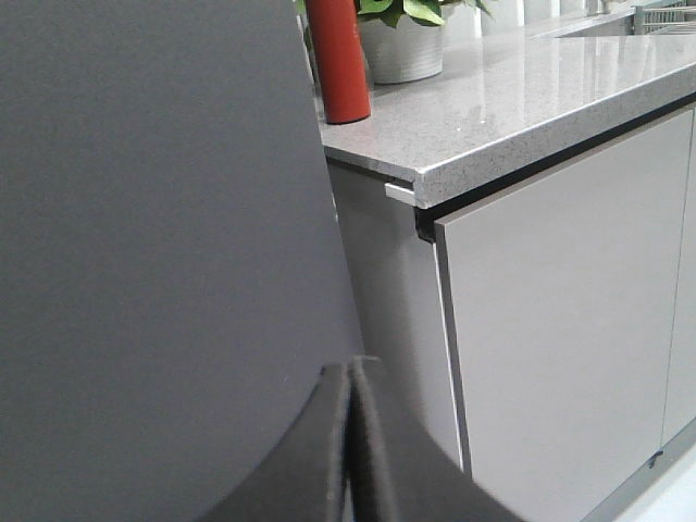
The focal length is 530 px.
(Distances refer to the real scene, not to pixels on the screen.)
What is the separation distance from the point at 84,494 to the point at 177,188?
0.279 metres

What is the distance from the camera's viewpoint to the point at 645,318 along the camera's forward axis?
92.2 centimetres

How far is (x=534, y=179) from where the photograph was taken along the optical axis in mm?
646

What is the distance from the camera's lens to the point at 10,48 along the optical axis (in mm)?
351

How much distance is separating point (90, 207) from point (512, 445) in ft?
2.207

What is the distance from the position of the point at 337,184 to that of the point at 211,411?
350 mm

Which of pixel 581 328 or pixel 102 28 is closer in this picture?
pixel 102 28

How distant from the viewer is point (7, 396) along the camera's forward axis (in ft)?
1.336

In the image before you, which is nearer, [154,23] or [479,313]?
[154,23]

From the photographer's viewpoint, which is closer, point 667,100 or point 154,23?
point 154,23

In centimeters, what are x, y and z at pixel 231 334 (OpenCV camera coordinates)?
(-12.0, 8.4, 52.6)

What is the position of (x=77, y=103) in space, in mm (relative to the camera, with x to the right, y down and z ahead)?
(-198, -105, 388)

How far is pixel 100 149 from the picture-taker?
1.333 ft

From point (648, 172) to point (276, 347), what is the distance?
1.969 feet

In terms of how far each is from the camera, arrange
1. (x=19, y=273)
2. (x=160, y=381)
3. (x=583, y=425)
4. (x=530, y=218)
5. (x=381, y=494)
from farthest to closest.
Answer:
(x=583, y=425)
(x=530, y=218)
(x=160, y=381)
(x=19, y=273)
(x=381, y=494)

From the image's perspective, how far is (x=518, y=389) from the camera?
766mm

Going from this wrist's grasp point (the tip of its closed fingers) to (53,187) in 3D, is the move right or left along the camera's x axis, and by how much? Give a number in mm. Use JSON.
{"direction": "left", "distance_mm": 218}

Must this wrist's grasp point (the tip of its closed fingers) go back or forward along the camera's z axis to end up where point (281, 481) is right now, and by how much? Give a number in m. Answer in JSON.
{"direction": "back", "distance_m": 0.047}

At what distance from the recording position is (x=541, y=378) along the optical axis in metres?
0.791

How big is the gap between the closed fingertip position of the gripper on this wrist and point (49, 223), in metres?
0.358

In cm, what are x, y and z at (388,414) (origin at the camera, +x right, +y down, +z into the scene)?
(0.6, 2.7, 8.9)

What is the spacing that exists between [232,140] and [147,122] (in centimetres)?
7.1

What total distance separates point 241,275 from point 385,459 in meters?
0.454

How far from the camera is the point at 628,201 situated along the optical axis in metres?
0.779

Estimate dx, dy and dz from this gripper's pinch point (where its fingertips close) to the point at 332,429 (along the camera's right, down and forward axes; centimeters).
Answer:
(-0.4, -0.3, -3.3)

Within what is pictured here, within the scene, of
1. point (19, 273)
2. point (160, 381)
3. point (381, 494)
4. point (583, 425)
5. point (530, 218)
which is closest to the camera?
point (381, 494)

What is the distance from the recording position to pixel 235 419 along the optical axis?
549mm
